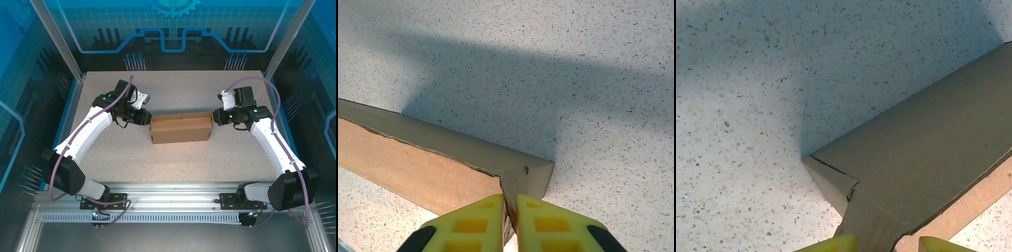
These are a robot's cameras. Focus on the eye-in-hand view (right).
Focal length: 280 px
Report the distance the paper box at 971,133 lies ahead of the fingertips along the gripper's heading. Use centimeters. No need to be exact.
5 cm

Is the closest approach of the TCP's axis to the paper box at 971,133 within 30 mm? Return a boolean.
false

